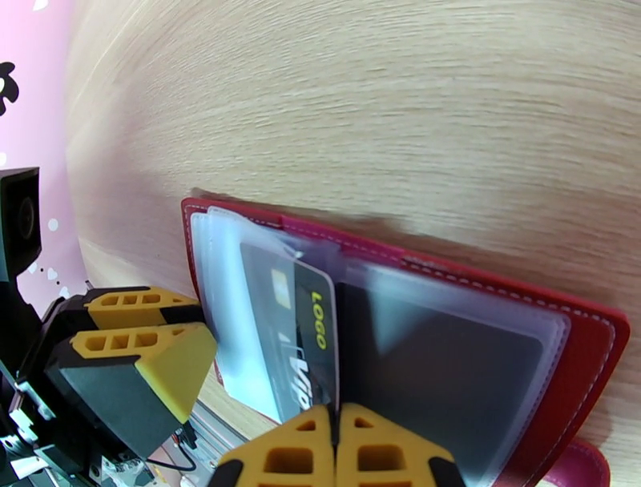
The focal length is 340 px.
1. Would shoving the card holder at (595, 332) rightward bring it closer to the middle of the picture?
no
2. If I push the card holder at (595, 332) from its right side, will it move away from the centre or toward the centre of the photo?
toward the centre
